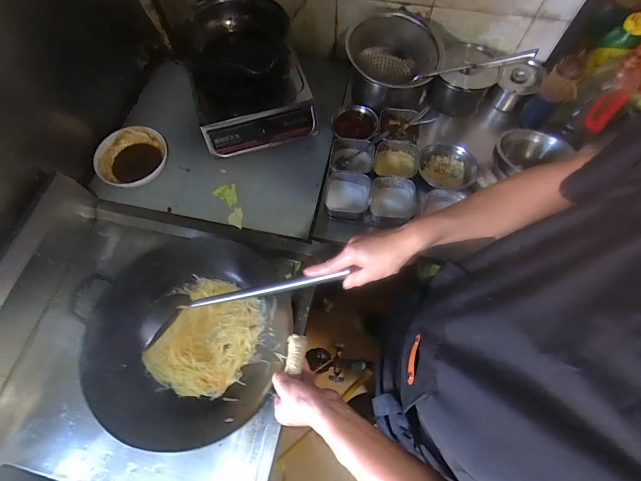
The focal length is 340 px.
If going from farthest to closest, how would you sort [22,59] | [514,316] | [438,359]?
1. [22,59]
2. [438,359]
3. [514,316]

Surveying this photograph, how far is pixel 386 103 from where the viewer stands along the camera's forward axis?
0.899 metres

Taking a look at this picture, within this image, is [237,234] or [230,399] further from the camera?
[237,234]

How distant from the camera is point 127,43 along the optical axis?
3.315 ft

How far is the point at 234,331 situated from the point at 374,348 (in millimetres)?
855

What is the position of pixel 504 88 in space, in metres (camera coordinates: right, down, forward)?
(0.496, -0.410, 0.908)

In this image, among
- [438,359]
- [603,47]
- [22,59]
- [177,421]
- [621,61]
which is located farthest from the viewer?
[22,59]

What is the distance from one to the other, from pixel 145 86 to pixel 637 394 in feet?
4.328

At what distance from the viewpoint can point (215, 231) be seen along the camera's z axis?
83.7cm

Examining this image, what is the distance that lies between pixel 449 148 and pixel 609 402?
29.39 inches

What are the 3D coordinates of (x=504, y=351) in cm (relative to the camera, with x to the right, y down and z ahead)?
(17.0, 10.2, 31.1)

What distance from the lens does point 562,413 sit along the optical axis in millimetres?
244

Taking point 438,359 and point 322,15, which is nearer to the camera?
point 438,359

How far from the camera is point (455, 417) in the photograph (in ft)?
1.169

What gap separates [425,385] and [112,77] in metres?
1.233

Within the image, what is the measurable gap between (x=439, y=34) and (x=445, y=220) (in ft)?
2.303

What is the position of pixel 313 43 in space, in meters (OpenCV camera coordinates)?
(-0.022, -0.645, 1.106)

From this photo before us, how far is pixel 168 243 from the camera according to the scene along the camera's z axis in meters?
0.714

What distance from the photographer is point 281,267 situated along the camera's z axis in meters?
0.803

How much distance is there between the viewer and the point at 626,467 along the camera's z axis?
0.198 meters

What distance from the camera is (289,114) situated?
0.878 meters

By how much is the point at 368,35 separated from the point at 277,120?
34.3cm
